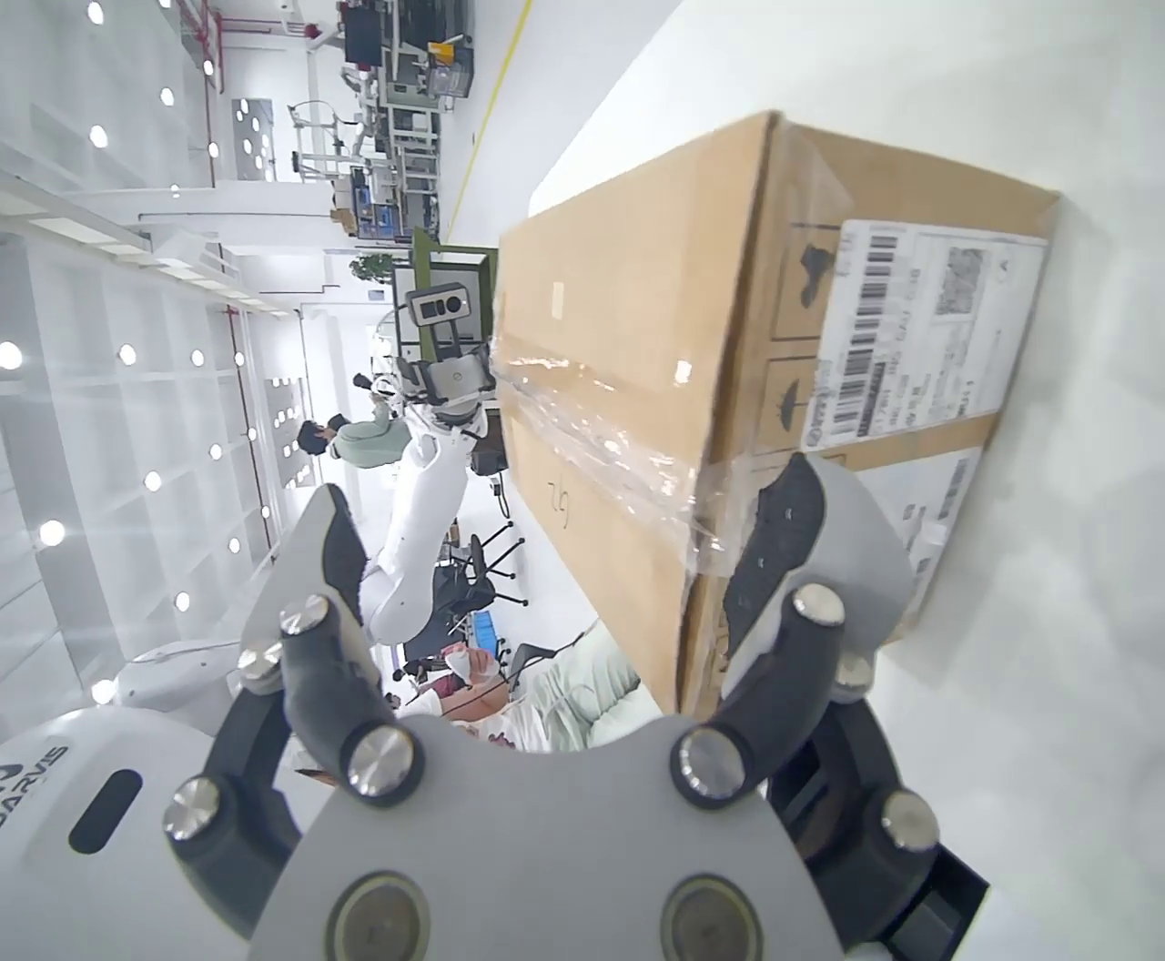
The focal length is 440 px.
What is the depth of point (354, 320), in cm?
612.3
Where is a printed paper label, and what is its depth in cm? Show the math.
Pixel: (928, 311)
Edges: (908, 430), (944, 227)
Span in the image = sqrt((944 - 908)**2 + (430 - 227)**2) = 206 px
Actual span ~ 7.2 cm
Depth = focal length * actual span / span in the image = 440 * 7.2 / 206 = 15.4 cm
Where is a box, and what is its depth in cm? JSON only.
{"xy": [774, 288], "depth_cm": 11.9}
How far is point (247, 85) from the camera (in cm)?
495.7
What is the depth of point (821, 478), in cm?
8.6
